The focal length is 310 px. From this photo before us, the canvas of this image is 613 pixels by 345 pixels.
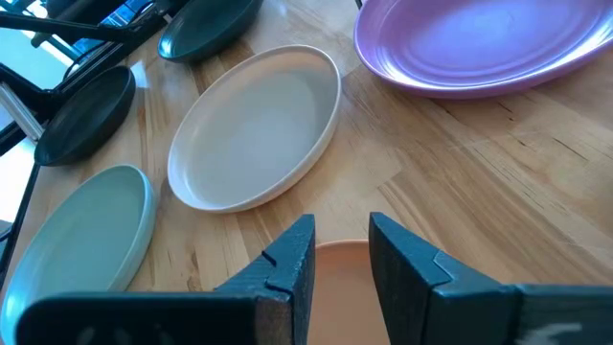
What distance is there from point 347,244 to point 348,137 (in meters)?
0.093

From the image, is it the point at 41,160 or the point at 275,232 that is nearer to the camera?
the point at 275,232

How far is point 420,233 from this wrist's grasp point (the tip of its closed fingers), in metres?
0.092

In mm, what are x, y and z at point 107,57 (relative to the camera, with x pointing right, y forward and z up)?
(-409, 615, 230)

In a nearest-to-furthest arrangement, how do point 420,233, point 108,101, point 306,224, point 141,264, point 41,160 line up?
point 306,224, point 420,233, point 141,264, point 41,160, point 108,101

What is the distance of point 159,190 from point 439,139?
275 millimetres

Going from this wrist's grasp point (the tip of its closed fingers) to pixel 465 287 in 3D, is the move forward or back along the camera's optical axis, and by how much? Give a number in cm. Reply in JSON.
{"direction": "back", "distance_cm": 5.1}

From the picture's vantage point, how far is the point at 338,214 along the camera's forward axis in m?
0.214

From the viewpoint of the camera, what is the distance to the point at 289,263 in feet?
0.226

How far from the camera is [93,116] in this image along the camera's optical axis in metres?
0.510

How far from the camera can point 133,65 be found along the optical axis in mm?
577

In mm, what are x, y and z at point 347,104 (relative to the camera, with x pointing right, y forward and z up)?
(30, 266, 58)

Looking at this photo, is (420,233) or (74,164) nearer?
(420,233)

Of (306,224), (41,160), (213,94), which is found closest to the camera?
(306,224)

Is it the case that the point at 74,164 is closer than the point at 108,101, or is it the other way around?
the point at 74,164

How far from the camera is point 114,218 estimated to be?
1.085ft

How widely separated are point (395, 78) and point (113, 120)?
15.89 inches

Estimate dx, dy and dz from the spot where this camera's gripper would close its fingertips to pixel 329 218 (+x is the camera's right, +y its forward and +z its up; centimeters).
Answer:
(0.1, 10.6, -1.3)

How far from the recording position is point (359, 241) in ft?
0.605

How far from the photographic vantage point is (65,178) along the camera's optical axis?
0.449 m

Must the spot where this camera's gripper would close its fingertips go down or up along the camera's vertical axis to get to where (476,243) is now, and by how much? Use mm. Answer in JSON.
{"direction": "down", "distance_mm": 19}

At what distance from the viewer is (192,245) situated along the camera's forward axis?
0.858 feet

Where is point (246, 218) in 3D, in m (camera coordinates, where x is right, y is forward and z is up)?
(-0.053, 0.250, -0.036)

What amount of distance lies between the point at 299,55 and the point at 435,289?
0.296 metres

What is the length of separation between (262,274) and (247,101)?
294 mm

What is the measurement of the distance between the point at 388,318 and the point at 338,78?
211 millimetres

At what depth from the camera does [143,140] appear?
0.399 metres
